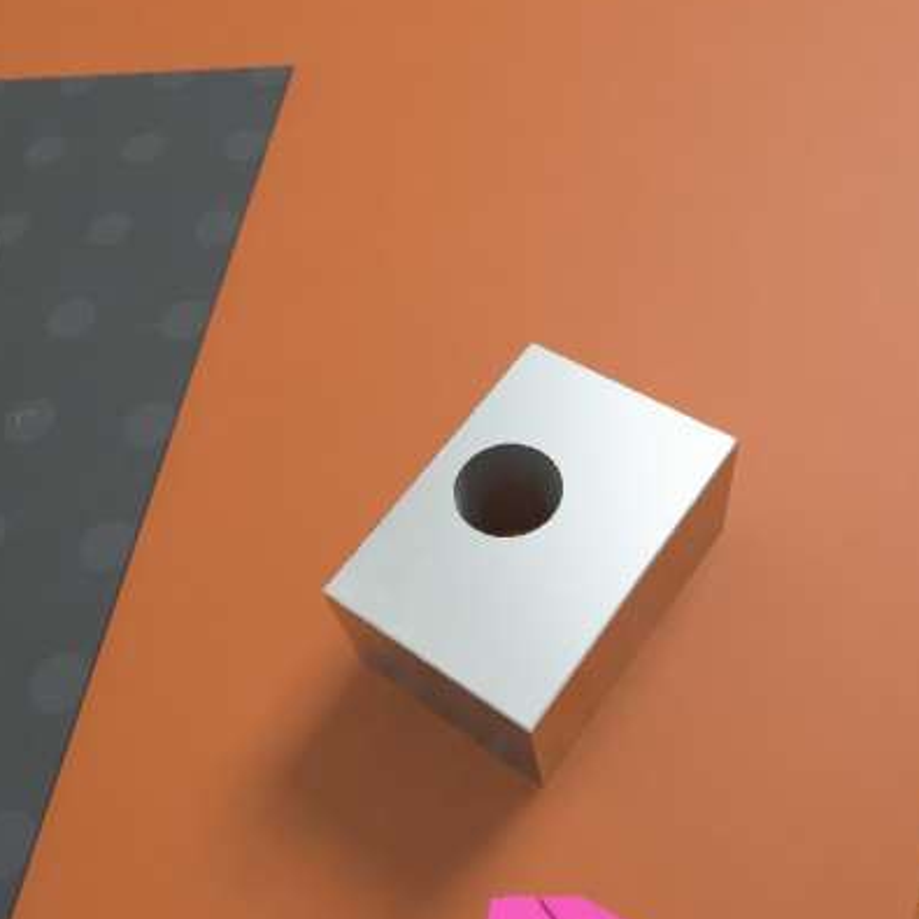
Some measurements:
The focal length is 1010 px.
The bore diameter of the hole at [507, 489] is 23mm.
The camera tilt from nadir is 34 degrees.
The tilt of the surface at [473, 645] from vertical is 90 degrees.
